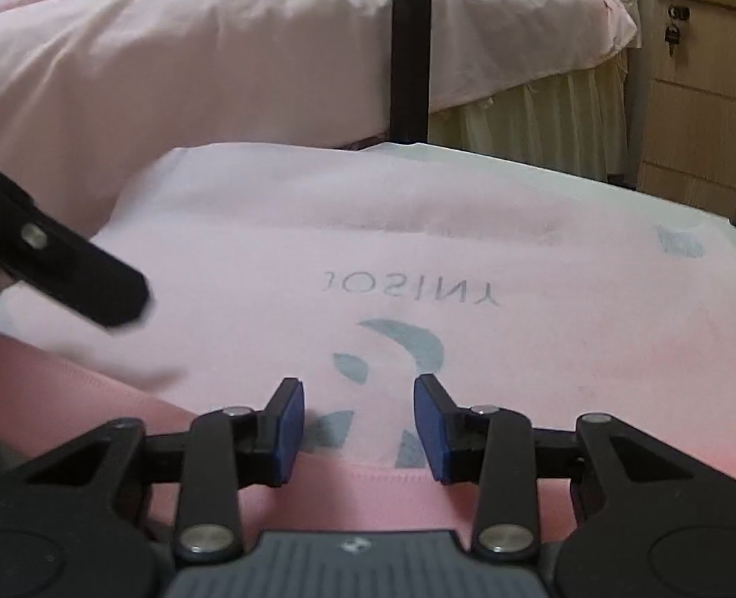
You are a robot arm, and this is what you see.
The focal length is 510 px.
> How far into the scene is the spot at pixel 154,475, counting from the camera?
about 8.4 centimeters
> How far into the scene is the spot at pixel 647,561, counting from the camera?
about 4.8 centimeters
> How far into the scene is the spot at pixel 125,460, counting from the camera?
about 7.1 centimeters
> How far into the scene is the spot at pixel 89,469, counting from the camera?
about 7.4 centimeters
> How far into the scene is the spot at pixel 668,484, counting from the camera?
about 6.2 centimeters
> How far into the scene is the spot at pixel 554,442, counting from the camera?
about 9.0 centimeters
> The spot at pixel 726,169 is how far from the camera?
about 74.9 centimeters
